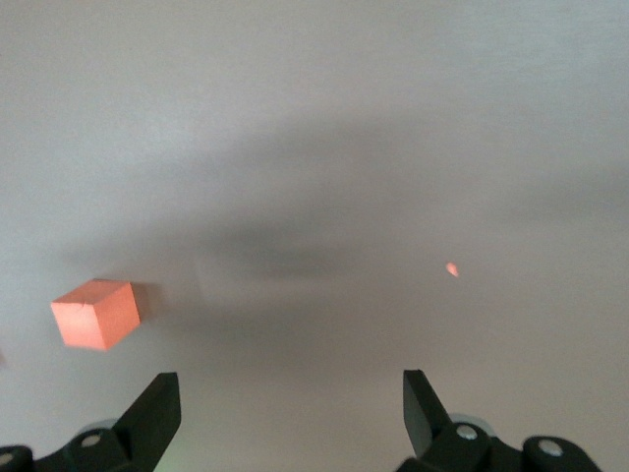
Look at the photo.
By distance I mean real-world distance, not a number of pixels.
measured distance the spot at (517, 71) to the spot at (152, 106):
32.8 centimetres
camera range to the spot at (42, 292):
52.0 centimetres
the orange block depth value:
42.3 centimetres
